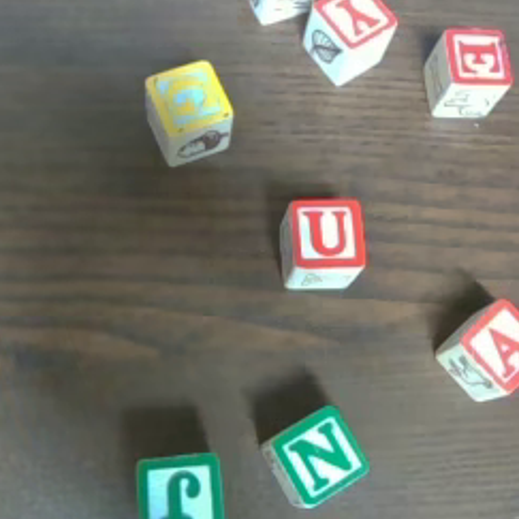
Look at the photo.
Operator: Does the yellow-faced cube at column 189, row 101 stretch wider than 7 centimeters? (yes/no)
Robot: no
